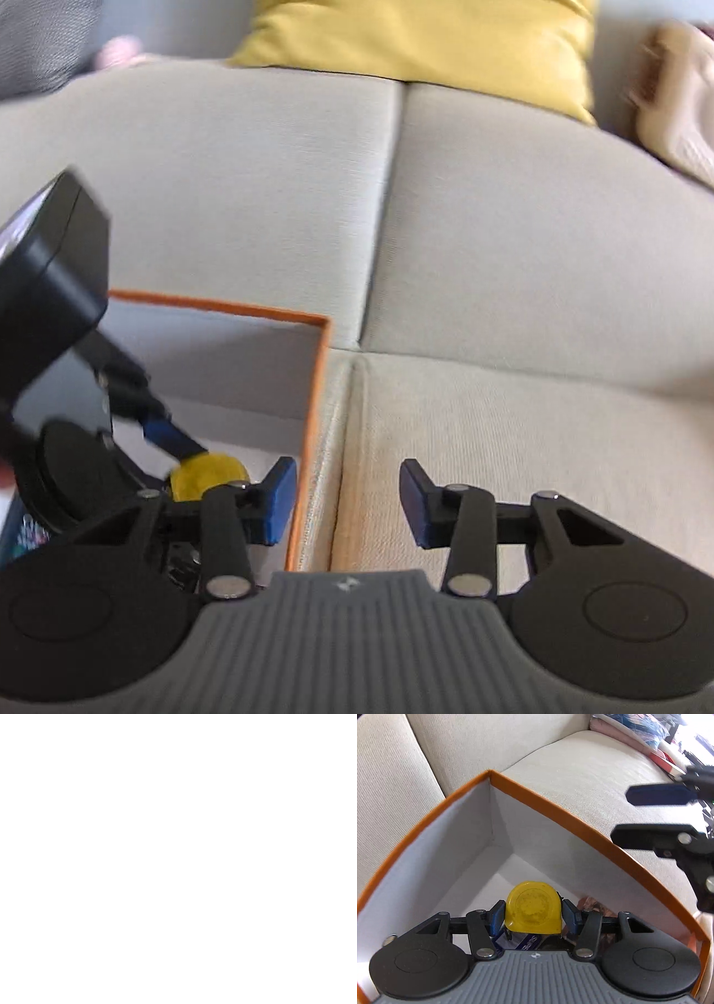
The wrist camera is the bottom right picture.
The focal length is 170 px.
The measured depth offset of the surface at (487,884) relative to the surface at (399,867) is one hundred five millimetres.
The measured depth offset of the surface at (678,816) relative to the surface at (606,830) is fifty-six millimetres.
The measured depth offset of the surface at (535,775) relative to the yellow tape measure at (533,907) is two hundred twenty-nine millimetres.
